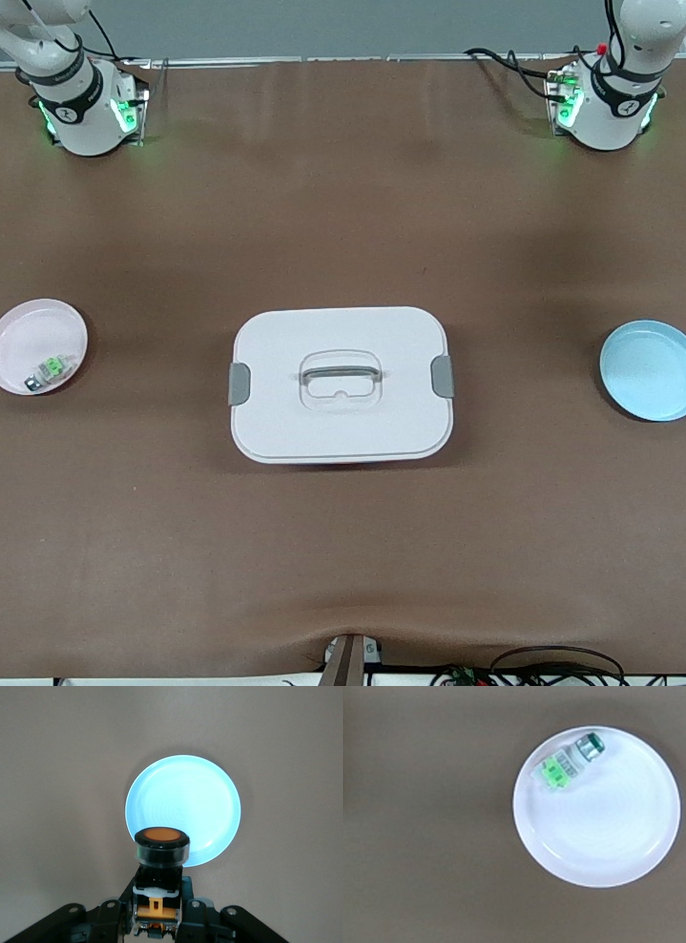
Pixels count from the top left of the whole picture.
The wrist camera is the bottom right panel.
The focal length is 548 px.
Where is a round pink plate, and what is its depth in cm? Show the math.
Location: (596, 806)
Edge pixels: (513, 806), (680, 806)
Size in pixels = 680 - 513 = 167 px
Actual size: about 18.6 cm
Distance from the camera = focal length * actual size / size in pixels = 548 * 18.6 / 167 = 61.0 cm
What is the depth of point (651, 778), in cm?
59.9
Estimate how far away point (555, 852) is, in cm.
63.2
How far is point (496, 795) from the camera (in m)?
0.631
